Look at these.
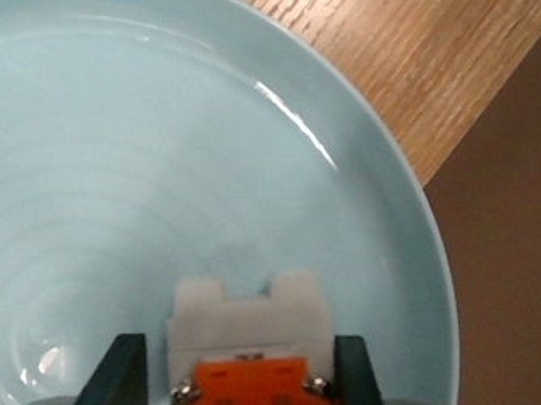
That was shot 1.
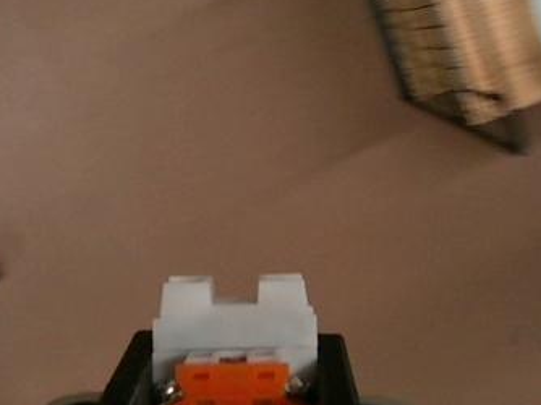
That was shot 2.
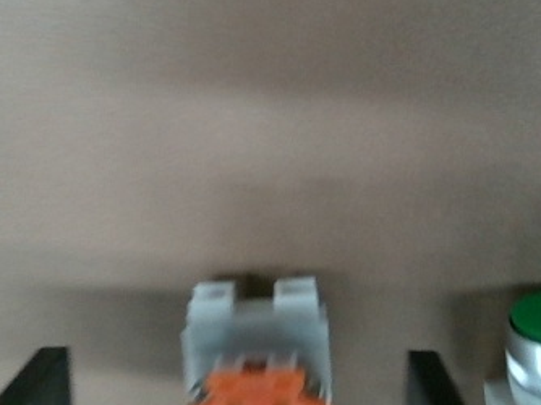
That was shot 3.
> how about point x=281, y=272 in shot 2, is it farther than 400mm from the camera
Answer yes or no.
Yes.
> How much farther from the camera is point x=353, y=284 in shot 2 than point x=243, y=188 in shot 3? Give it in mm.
410mm.
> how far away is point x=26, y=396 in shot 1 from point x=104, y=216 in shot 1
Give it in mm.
50mm.
